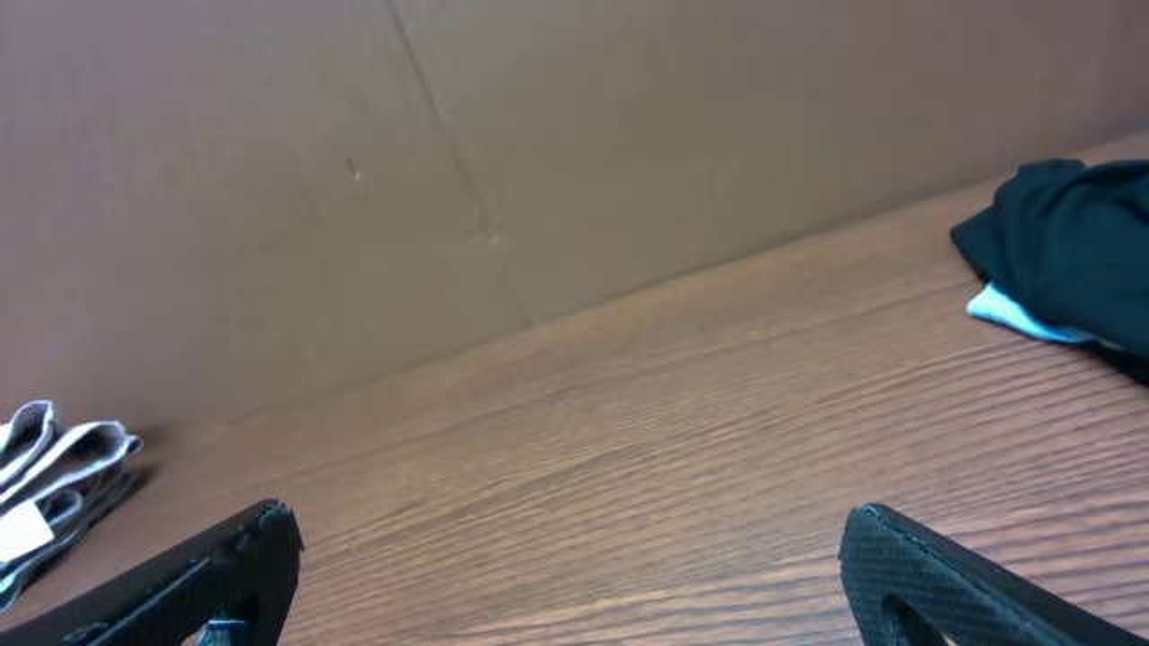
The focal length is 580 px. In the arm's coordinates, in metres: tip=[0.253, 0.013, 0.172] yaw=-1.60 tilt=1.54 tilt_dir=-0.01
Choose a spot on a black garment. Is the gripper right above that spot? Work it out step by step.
Black garment: pixel (1054, 243)
Where the gripper would land: below the image
Offset right in the image: about 0.272 m
Offset up in the image: about 0.286 m
Image right, in the arm's axes = (cos(yaw), sin(yaw)) = (cos(-1.60), sin(-1.60)) = (-0.029, -1.000)
Image up, in the arm's axes = (-sin(yaw), cos(yaw)) = (1.000, -0.029)
Move = offset right * image right + offset up * image up = 0.272 * (-0.029, -1.000) + 0.286 * (1.000, -0.029) = (0.278, -0.280) m
Goal = tip + move = (0.253, 0.013) + (0.278, -0.280) = (0.531, -0.267) m
Distance to move = sqrt(0.278^2 + (-0.280)^2) = 0.395 m
Lined up (within 0.02 m)? 0.395 >= 0.02, so no
